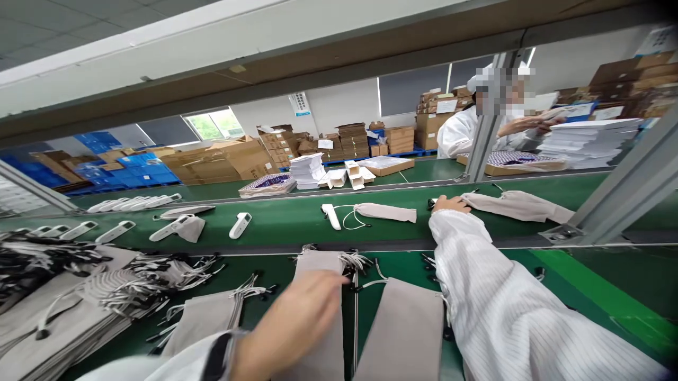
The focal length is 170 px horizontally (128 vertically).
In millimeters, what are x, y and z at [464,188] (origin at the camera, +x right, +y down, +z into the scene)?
(472, -16, 642)

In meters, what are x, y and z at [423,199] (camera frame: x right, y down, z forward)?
(0.279, 0.035, 0.573)

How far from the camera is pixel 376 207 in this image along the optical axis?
50.2cm

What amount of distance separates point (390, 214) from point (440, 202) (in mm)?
135

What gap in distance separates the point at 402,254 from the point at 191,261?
1.757ft

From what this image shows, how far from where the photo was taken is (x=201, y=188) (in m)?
1.240

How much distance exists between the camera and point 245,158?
1.214 meters

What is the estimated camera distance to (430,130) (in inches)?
114.26

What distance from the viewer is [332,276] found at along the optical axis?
20.3 centimetres

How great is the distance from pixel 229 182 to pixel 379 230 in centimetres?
122.6

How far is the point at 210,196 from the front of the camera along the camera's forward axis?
121.7 cm

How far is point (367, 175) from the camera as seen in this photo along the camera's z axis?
2.316 feet

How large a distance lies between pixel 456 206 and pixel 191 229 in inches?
31.43

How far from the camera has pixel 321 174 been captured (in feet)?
2.636

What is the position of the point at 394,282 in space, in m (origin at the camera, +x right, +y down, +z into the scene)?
(0.086, 0.206, 0.282)

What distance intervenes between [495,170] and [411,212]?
446mm

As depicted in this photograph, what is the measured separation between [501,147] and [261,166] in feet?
5.366

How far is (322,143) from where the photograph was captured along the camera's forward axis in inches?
123.00
